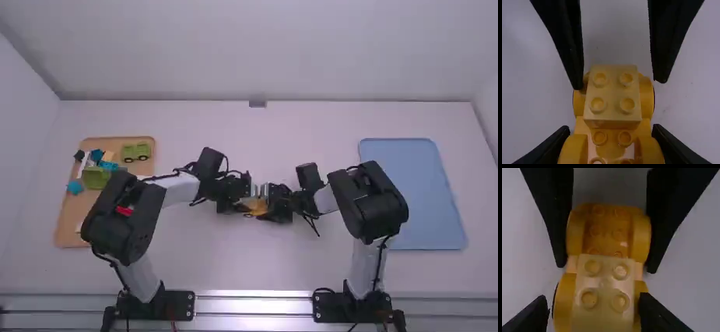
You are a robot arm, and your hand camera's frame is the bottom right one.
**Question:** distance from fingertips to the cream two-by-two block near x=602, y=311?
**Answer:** 0.3 in

